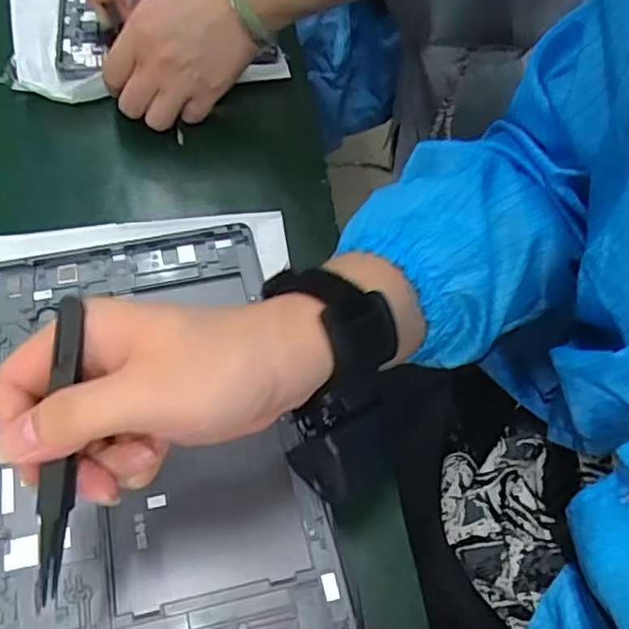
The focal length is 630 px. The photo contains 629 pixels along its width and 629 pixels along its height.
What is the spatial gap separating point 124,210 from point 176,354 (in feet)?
0.72

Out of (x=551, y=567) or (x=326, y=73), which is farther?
(x=326, y=73)

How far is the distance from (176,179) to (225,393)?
242mm

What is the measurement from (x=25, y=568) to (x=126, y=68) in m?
0.31

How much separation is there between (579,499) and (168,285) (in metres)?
0.25

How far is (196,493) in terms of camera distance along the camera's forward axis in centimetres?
31.0

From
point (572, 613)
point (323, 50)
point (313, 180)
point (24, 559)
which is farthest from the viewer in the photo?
point (323, 50)

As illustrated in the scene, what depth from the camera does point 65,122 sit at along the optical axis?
464 mm

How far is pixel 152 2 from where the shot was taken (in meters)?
0.40

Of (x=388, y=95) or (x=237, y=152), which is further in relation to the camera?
(x=388, y=95)

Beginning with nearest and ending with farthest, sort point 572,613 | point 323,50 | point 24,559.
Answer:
point 24,559 < point 572,613 < point 323,50

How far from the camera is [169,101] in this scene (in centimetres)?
43.3

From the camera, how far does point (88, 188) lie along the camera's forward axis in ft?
1.41

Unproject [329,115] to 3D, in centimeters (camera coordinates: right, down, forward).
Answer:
(1.9, -27.2, 87.9)

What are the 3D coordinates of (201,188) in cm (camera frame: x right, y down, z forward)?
(-7.7, -8.6, 43.1)

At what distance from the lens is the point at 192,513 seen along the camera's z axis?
306 mm

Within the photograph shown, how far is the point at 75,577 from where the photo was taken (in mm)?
282

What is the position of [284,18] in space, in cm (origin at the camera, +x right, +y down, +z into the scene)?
(-2.0, -19.4, 42.2)

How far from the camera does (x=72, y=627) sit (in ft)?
0.89

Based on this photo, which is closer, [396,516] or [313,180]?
[396,516]

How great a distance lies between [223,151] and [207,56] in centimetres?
6.7

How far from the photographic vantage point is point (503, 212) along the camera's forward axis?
0.32 metres
